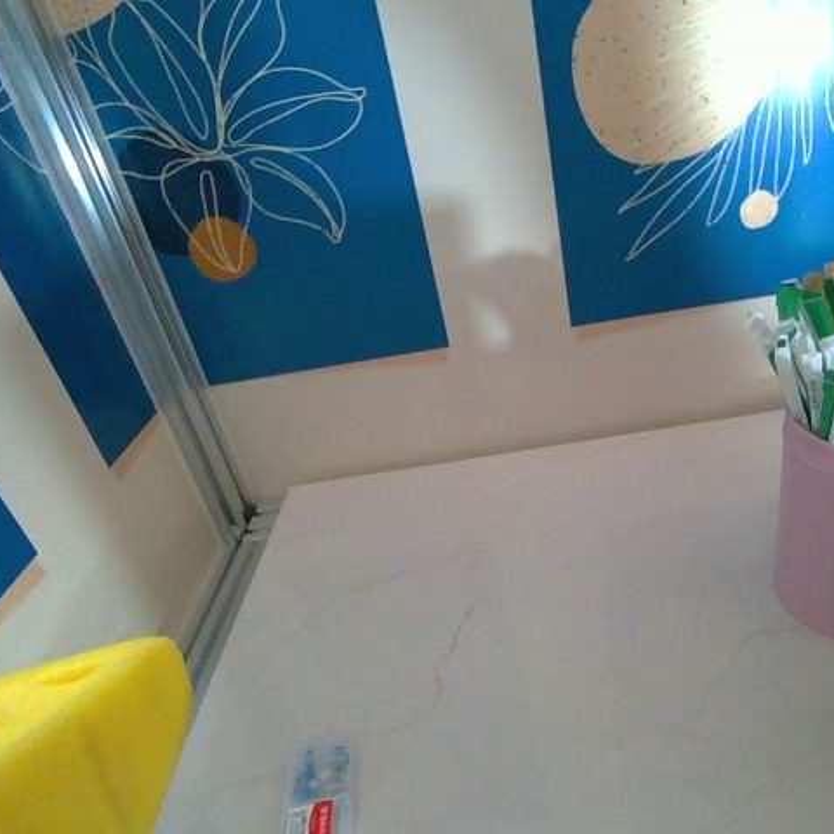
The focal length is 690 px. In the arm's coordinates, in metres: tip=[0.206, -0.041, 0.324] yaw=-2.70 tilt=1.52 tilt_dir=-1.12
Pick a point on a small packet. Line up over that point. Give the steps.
Small packet: at (320, 781)
Going straight down, the gripper lands: below the picture
Offset right in the picture: about -0.169 m
Offset up in the picture: about 0.192 m
Picture right, in the arm's axes = (cos(yaw), sin(yaw)) = (cos(-2.70), sin(-2.70)) = (-0.904, -0.427)
Picture up, in the arm's axes = (-sin(yaw), cos(yaw)) = (0.427, -0.904)
Move = offset right * picture right + offset up * picture up = -0.169 * (-0.904, -0.427) + 0.192 * (0.427, -0.904) = (0.235, -0.101) m
Target = tip + move = (0.206, -0.041) + (0.235, -0.101) = (0.441, -0.142) m
Distance to move = sqrt(0.235^2 + (-0.101)^2) = 0.256 m
Lined up already (within 0.02 m)? 0.256 >= 0.02, so no
